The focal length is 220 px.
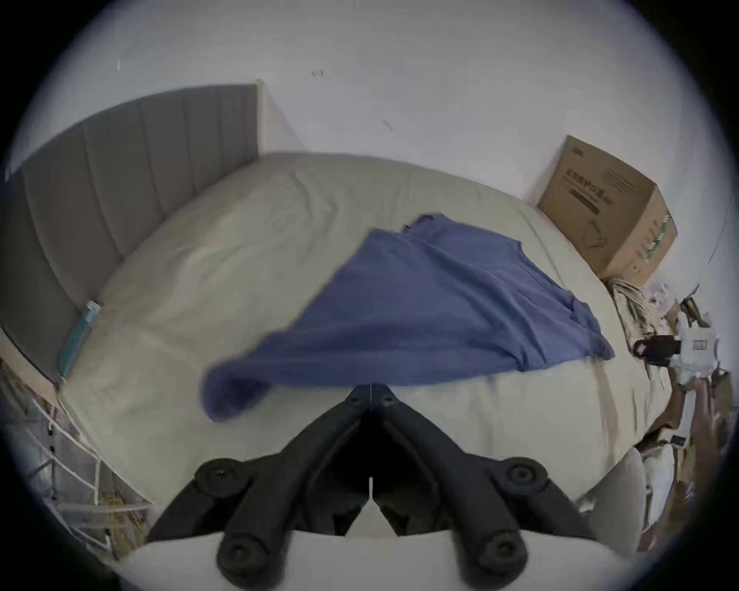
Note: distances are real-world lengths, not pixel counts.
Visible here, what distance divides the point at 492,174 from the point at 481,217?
56.2 cm

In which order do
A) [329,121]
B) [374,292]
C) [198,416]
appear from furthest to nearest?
[329,121]
[374,292]
[198,416]

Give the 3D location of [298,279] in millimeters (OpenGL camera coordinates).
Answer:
(-103, 24, -303)

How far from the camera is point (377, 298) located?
29.5 centimetres

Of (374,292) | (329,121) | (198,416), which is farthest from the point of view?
(329,121)

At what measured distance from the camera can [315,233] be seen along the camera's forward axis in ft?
1.264

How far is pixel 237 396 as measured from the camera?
18.0 centimetres

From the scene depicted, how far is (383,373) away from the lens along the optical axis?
0.738 feet

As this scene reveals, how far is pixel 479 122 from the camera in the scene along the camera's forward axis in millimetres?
701

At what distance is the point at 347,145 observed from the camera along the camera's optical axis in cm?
84.7

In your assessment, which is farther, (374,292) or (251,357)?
(374,292)

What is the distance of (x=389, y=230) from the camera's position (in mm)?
425

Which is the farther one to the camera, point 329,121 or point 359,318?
point 329,121

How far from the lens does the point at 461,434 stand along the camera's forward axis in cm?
19.1

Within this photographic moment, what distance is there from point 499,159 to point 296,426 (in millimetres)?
1242

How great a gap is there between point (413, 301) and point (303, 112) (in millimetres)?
991

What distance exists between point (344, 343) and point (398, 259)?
185 mm

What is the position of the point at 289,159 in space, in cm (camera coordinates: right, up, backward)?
(-33.3, 56.8, -75.3)

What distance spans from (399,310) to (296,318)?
0.132 metres

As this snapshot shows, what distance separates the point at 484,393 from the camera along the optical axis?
22.5 cm

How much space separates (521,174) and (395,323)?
117.3cm

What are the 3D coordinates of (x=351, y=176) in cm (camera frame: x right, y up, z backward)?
(-6.0, 39.1, -64.0)

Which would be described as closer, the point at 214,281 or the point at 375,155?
the point at 214,281
